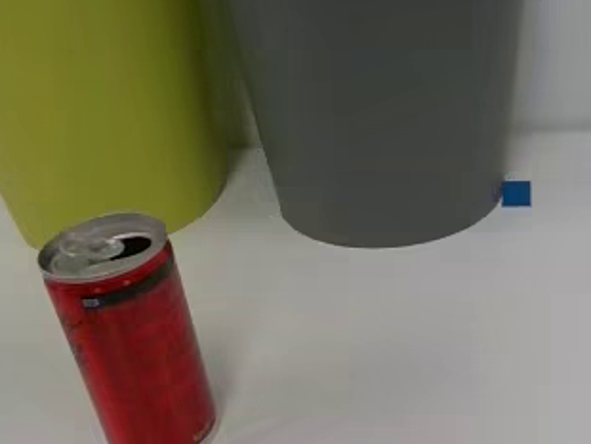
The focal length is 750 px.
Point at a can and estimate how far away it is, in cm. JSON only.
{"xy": [128, 342], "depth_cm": 29.5}
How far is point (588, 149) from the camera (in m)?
0.552
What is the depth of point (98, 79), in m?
0.447
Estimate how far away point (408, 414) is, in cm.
34.4
